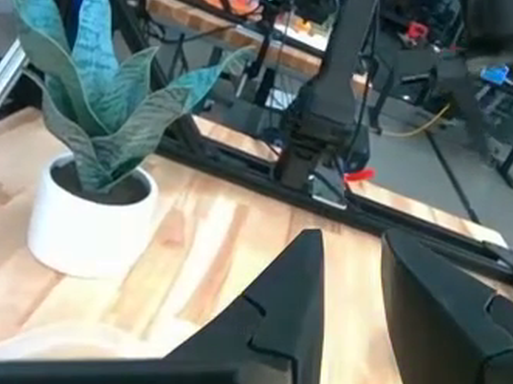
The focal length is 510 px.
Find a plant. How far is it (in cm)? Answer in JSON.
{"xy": [107, 118], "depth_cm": 39.4}
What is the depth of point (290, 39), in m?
1.738
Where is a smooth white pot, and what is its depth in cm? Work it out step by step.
Position in the image: (90, 237)
Edges: (33, 208), (153, 232)
Span in the image = sqrt((153 - 33)^2 + (232 - 208)^2) = 122 px
Actual span: about 10.1 cm
Distance from the camera = focal length * actual span / span in the image = 510 * 10.1 / 122 = 42.2 cm
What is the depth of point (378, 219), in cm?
72.7
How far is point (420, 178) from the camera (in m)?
3.533
